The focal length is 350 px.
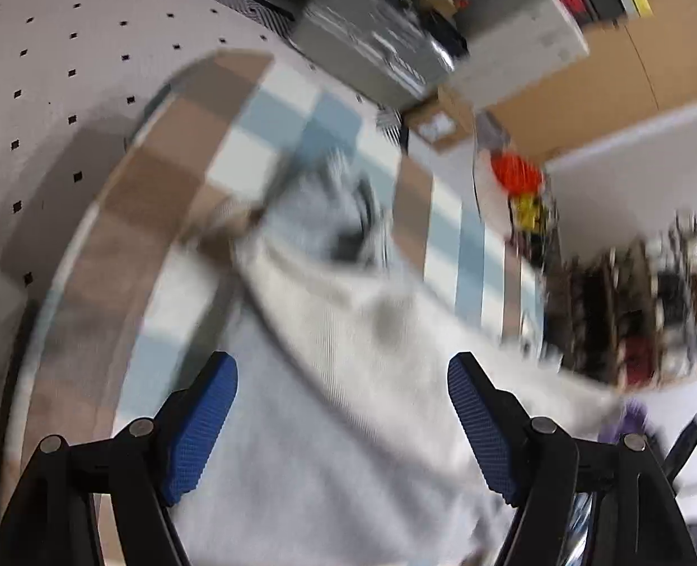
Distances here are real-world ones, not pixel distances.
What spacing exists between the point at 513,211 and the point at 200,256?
5.286 feet

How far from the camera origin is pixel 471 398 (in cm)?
9.4

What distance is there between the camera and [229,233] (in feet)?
0.868

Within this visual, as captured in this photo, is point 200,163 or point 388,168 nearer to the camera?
point 200,163

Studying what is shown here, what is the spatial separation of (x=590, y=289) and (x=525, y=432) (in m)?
1.686

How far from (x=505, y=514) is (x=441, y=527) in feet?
0.547

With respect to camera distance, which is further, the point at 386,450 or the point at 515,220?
the point at 515,220

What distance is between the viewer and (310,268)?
0.933ft

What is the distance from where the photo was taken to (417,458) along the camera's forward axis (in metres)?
0.299

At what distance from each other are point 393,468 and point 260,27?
1.141 m

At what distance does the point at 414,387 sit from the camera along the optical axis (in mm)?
308

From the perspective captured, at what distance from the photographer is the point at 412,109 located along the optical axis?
45.34 inches

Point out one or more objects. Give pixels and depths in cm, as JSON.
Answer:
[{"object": "checked worktop", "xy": [163, 156], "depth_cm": 24.3}, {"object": "grey sweatshirt", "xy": [295, 466], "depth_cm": 24.7}]

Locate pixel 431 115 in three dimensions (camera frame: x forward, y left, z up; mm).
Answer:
(1148, -316, 622)

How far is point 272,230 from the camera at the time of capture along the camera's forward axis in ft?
0.915

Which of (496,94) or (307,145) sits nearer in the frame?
(307,145)

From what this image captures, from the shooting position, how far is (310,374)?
0.266 meters

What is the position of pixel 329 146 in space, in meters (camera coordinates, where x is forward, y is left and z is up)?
(0.347, 0.020, 0.145)
